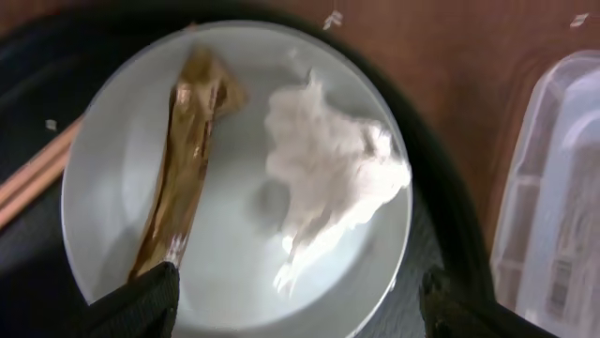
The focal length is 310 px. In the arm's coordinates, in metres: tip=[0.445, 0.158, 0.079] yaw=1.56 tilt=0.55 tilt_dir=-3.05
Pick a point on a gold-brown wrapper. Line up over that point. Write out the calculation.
Gold-brown wrapper: at (207, 94)
Where the gripper would land: (306, 244)
Offset right in the picture ~ -0.057 m
Offset up in the picture ~ 0.085 m
Picture right, in the arm's axes = (cos(yaw), sin(yaw)) = (cos(1.56), sin(1.56)) = (0.011, 1.000)
Picture up, in the arm's axes = (-sin(yaw), cos(yaw)) = (-1.000, 0.011)
Move = offset right * picture right + offset up * picture up = -0.057 * (0.011, 1.000) + 0.085 * (-1.000, 0.011) = (-0.086, -0.056) m
New position = tip + move = (0.445, 0.158) + (-0.086, -0.056) = (0.359, 0.102) m
Length of the move = sqrt((-0.086)**2 + (-0.056)**2) = 0.103 m
Lined up before the move (within 0.02 m)? 0.103 >= 0.02, so no
